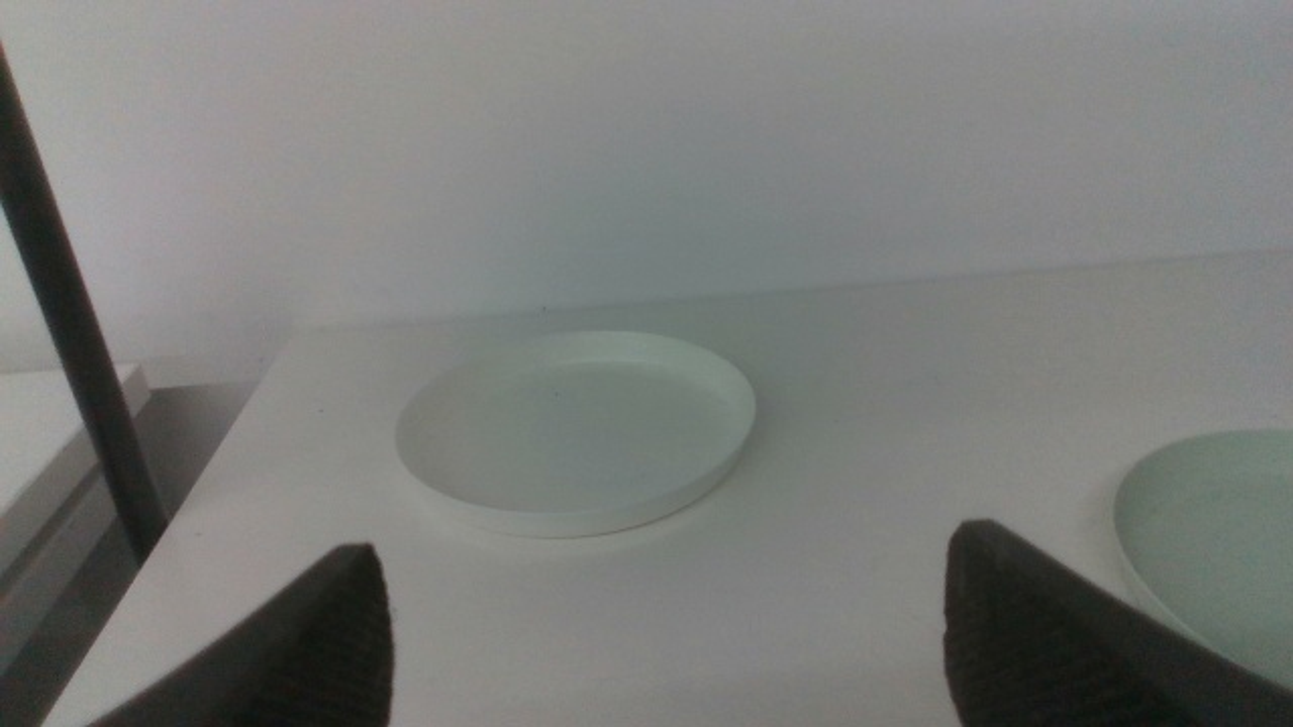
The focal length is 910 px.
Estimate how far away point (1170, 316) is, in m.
0.578
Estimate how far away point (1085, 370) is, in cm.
52.0
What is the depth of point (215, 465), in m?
0.485
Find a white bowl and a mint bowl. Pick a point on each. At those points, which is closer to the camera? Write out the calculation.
White bowl: pixel (576, 431), depth ≈ 48.7 cm
Mint bowl: pixel (1223, 536), depth ≈ 37.9 cm
Depths: 37.9 < 48.7
Closer: mint bowl
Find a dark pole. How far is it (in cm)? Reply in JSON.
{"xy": [81, 344], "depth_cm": 38.4}
